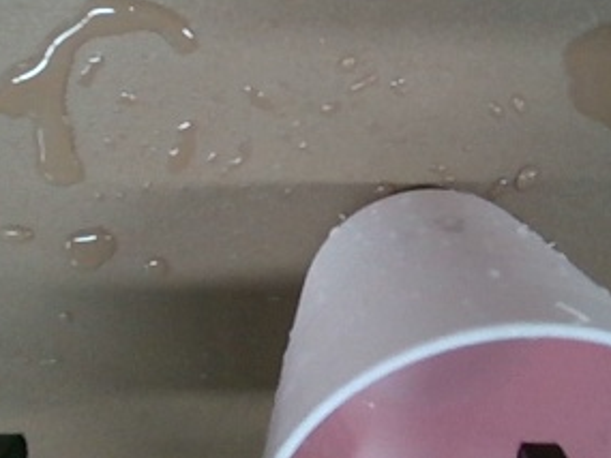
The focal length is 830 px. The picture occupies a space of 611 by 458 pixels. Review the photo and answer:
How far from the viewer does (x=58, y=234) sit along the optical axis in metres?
0.196

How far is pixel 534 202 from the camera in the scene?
194mm

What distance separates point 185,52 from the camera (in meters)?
0.179

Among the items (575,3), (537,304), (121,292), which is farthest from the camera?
(121,292)

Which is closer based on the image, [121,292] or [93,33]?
[93,33]

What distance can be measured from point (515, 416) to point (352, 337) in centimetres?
7.7

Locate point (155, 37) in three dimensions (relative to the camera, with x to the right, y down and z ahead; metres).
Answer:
(-0.032, -0.042, 0.178)

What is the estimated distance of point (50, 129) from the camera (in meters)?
0.186

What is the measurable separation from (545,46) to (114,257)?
0.362ft

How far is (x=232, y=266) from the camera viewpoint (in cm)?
20.0

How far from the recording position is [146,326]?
8.11 inches

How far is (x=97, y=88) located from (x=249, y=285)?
5.8 centimetres

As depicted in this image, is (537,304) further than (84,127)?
No

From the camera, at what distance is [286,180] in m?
0.191

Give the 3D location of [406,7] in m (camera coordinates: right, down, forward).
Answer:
(0.022, -0.048, 0.176)

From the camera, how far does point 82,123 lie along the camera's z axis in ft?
0.608

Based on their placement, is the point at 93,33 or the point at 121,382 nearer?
the point at 93,33

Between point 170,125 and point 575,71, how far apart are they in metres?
0.091

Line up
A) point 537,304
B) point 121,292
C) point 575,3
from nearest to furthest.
point 537,304 → point 575,3 → point 121,292

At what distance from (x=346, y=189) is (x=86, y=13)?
6.9 cm

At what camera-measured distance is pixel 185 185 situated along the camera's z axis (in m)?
0.191

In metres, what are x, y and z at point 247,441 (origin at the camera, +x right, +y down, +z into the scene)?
(-0.015, 0.055, 0.220)

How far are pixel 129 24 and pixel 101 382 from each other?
0.296ft
